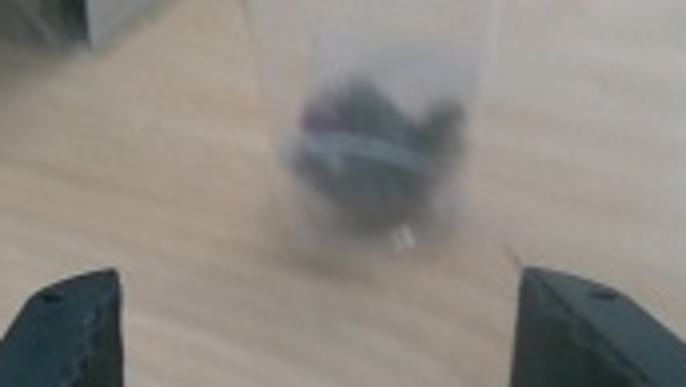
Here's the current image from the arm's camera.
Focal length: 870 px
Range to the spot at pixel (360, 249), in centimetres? 22.5
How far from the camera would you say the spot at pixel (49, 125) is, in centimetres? 28.5
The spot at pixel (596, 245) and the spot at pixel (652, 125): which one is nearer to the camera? spot at pixel (596, 245)
